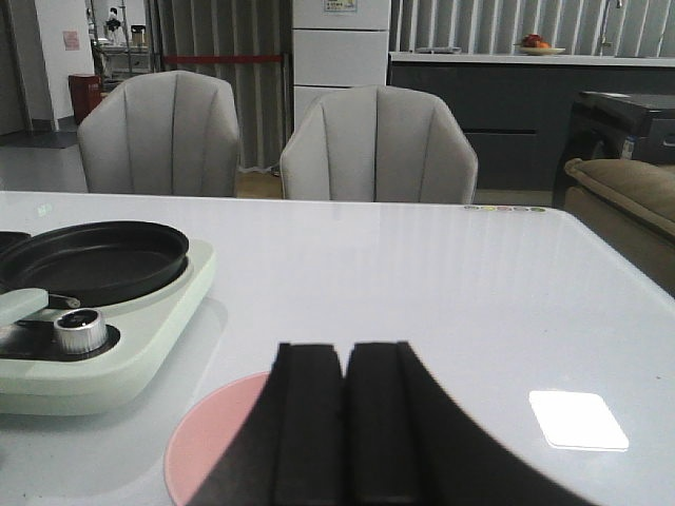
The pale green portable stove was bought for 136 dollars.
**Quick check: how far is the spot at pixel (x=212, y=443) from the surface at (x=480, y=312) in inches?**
13.4 inches.

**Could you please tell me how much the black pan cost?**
The photo can't show its price.

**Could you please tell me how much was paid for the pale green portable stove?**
The pale green portable stove was bought for 136 dollars.

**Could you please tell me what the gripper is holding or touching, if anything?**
Nothing that can be seen.

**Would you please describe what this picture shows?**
A dark gripper reaches over a white table with a flat pink round item, a white square and a pale green portable stove with a black pan on it, with light grey chairs and a kitchen-like area behind.

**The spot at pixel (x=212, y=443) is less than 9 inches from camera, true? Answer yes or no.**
No.

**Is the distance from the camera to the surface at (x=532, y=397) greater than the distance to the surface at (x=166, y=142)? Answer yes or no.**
No.

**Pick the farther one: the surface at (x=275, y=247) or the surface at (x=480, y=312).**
The surface at (x=275, y=247).

